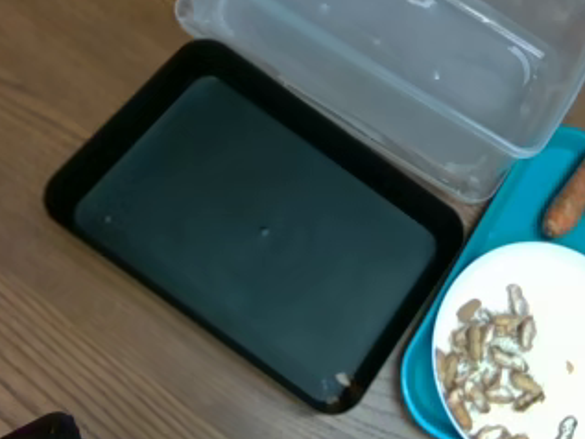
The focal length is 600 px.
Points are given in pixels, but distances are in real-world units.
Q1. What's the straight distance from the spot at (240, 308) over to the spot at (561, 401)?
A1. 26.3 centimeters

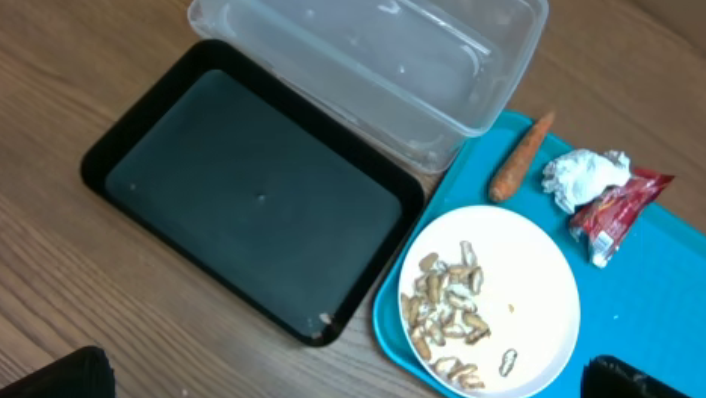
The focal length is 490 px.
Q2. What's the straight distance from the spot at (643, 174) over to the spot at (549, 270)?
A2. 15.7 centimeters

